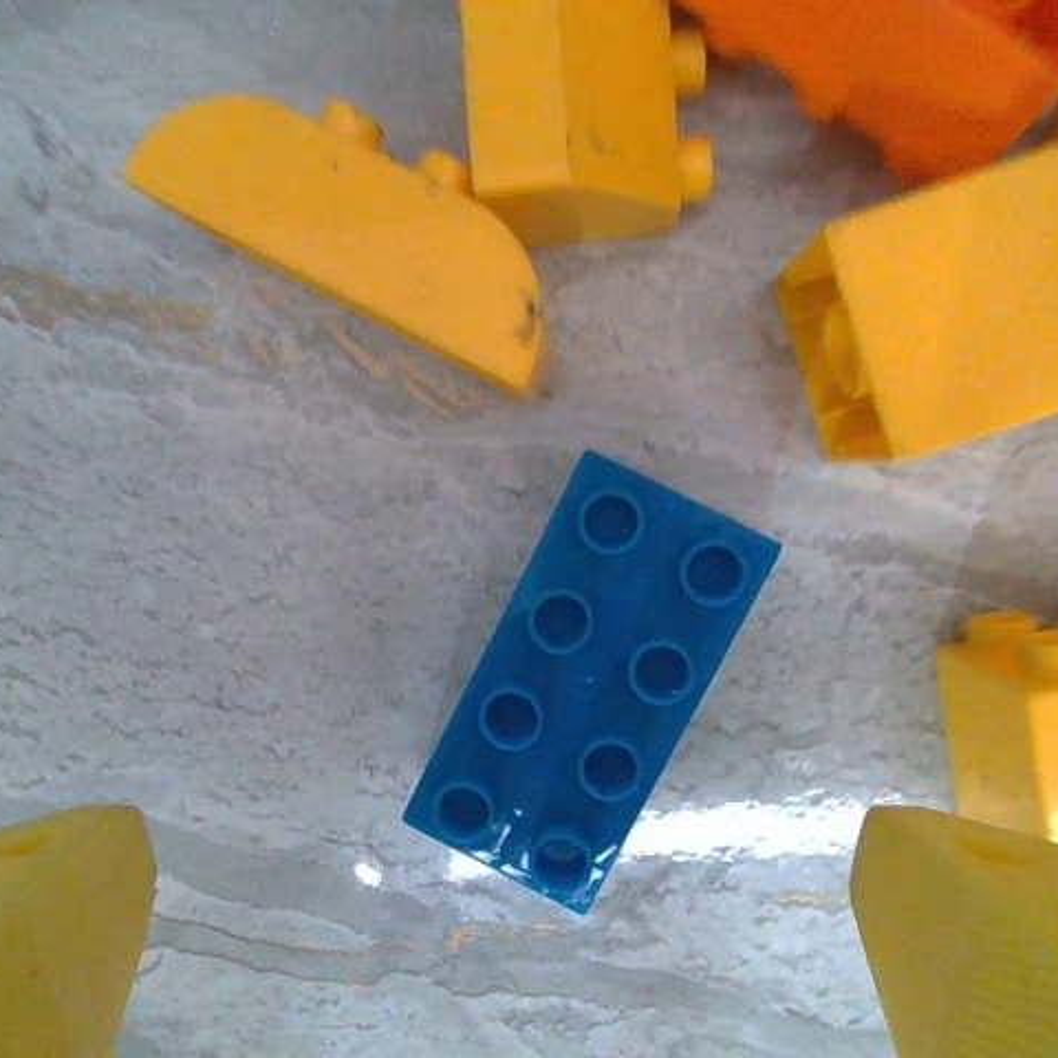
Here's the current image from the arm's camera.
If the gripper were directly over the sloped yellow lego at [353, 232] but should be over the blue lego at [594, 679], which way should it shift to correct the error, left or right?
right
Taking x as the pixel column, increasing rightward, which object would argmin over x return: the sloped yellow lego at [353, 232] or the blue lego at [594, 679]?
the sloped yellow lego
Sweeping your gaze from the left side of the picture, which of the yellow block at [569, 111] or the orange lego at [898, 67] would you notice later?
the orange lego
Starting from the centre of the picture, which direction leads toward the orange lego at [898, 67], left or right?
right
